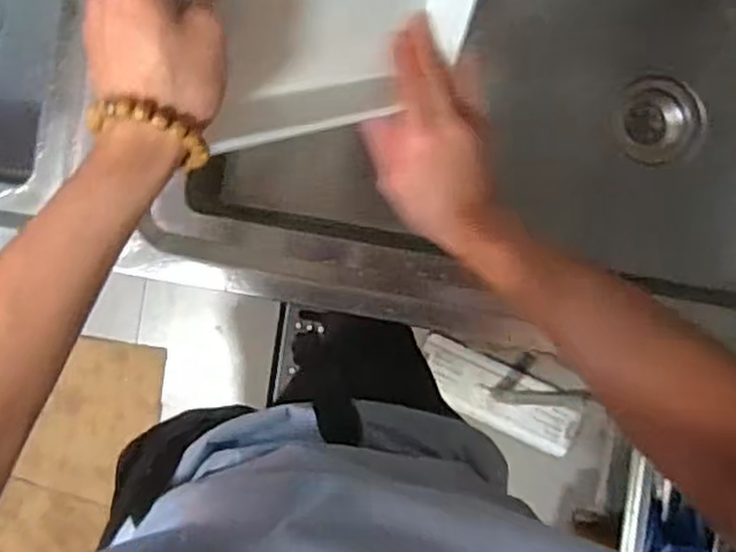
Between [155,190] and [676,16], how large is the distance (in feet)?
4.14

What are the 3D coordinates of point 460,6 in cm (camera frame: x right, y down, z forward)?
(7.0, -22.0, 58.2)

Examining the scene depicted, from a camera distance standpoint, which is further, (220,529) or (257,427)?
(257,427)

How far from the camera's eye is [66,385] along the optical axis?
1.48 metres

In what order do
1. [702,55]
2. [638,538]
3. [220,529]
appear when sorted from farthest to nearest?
[702,55]
[638,538]
[220,529]

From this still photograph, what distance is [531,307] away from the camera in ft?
1.74

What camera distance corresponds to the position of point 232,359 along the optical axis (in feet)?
5.03

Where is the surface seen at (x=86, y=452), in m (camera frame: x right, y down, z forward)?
(-0.607, 0.367, 1.524)

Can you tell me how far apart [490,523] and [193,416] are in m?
0.69

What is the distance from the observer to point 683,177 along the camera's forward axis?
1482 millimetres

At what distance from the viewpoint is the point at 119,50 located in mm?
333

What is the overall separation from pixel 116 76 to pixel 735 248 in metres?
1.36

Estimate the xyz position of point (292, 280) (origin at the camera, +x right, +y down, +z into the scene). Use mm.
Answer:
(-78, 0, 693)

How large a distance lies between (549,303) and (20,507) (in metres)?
1.57

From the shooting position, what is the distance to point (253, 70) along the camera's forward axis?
1.569ft

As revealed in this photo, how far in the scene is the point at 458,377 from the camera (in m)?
1.56

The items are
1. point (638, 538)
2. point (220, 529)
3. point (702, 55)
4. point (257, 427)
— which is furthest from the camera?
point (702, 55)

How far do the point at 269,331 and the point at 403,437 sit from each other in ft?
3.26

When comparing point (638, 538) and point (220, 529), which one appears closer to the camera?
point (220, 529)

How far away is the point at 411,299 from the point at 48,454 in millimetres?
1131

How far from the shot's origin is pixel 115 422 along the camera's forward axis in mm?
1522

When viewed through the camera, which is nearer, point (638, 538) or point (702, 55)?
point (638, 538)

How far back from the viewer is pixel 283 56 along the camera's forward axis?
500mm
